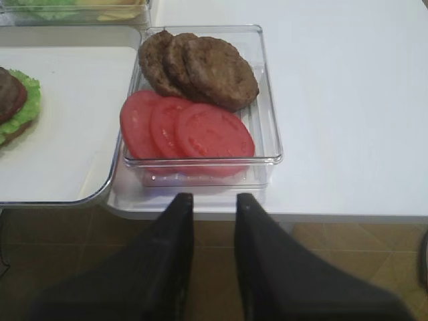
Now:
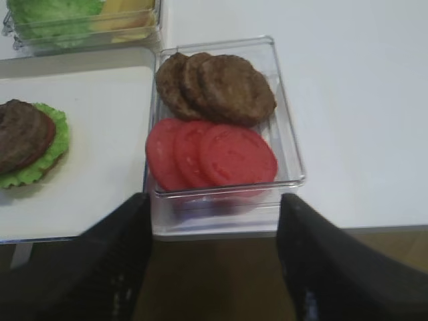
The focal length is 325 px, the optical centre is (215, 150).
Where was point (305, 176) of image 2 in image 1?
[281, 154]
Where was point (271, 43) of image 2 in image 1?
[260, 31]
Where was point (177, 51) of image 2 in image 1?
[164, 29]
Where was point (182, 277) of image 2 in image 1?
hidden
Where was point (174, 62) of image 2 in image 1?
[159, 38]
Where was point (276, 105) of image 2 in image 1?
[259, 92]
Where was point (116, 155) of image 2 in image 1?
[88, 128]
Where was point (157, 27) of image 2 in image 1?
[146, 6]
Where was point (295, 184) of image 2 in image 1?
[270, 162]
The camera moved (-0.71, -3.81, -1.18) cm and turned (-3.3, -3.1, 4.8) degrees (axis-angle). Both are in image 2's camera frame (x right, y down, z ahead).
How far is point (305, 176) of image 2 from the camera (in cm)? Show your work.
In image 1: (281, 154)
Lens distortion: small
With the camera's turn undone = (281, 154) rotated by (3.3, 3.1, -4.8) degrees = (299, 129)
Disparity in y = 129 − 176 = -47 px
Pixels from centre = 129 − 150 = -21 px
Depth = (focal length × move down − pixels from centre × move ahead) ÷ disparity = (325 × (-3.81) − (-21) × (-1.18)) ÷ (-47) = (-1238.25 − 24.78) ÷ (-47) = -1263.03 ÷ (-47) = 26.9 cm
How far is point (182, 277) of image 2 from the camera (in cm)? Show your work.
In image 1: hidden, so can't triangulate
Depth ≈ 107.1 cm
